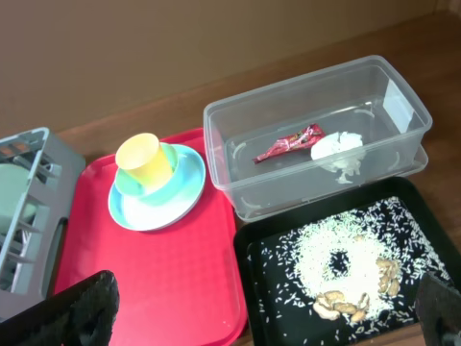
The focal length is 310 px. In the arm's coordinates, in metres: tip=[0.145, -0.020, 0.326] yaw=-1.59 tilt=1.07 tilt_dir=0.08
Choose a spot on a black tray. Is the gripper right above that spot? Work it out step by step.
Black tray: at (304, 327)
Where the gripper would land: below the picture
Gap right in the picture ~ -0.013 m
Gap up in the picture ~ 0.049 m
Picture right, in the arm's axes = (cos(yaw), sin(yaw)) = (cos(-1.59), sin(-1.59)) = (-0.019, -1.000)
Picture up, in the arm's axes = (-sin(yaw), cos(yaw)) = (1.000, -0.019)
Move = gap right * picture right + gap up * picture up = -0.013 * (-0.019, -1.000) + 0.049 * (1.000, -0.019) = (0.049, 0.012) m
Goal = tip + move = (0.145, -0.020) + (0.049, 0.012) = (0.194, -0.008) m
Length of the move = sqrt(0.049**2 + 0.012**2) = 0.050 m
Lined up (within 0.02 m)? 0.050 >= 0.02, so no
